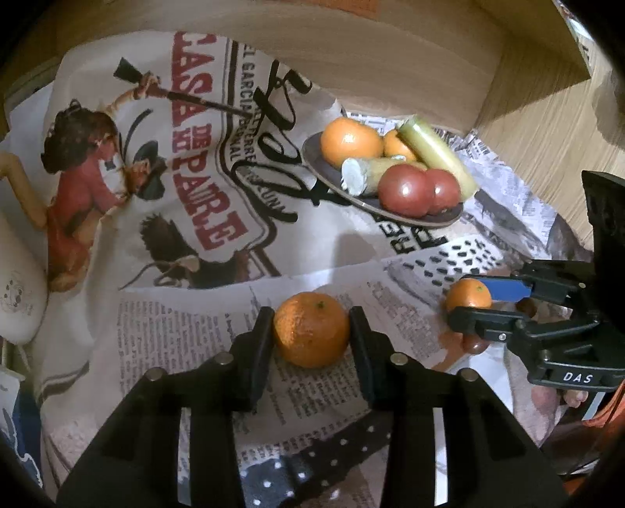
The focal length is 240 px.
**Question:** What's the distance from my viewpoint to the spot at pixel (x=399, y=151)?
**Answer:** roughly 10.1 in

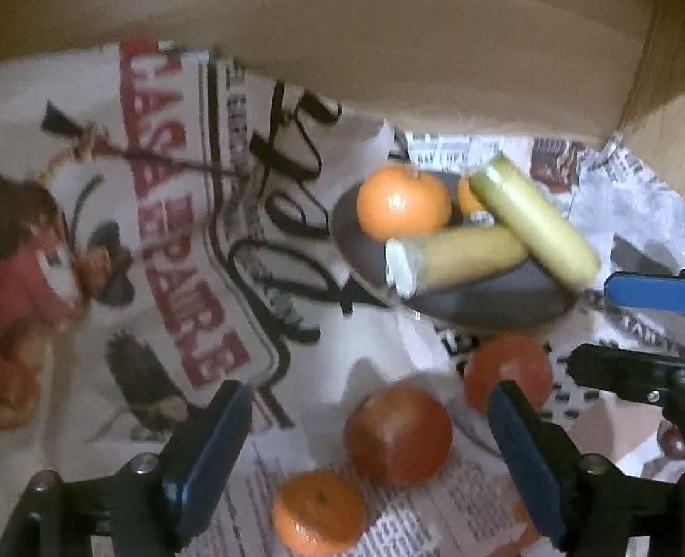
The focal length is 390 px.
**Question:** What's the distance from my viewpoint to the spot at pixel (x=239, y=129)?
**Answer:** roughly 8.9 in

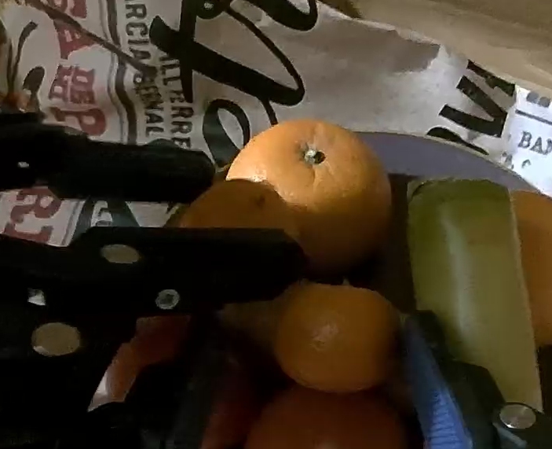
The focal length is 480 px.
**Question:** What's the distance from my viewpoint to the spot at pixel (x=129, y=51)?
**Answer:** roughly 9.2 in

